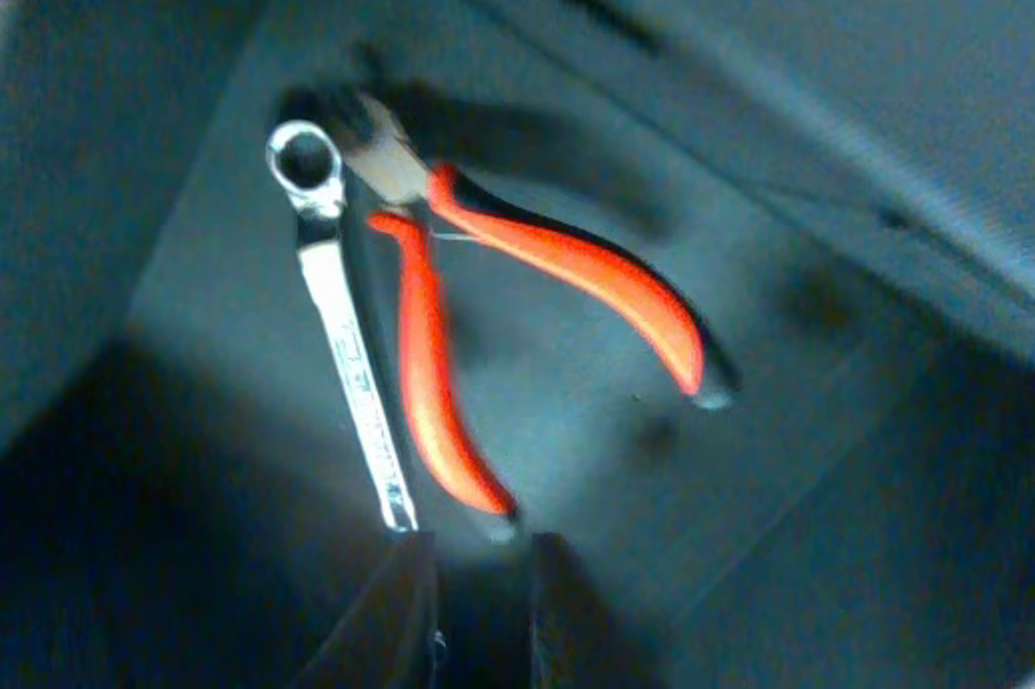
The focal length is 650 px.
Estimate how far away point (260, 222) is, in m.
0.172
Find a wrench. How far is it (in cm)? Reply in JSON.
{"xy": [302, 158], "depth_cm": 16.2}
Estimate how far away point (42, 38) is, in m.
0.096
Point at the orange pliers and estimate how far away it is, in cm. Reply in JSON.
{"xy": [552, 246], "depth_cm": 14.9}
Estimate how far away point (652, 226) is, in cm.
16.4
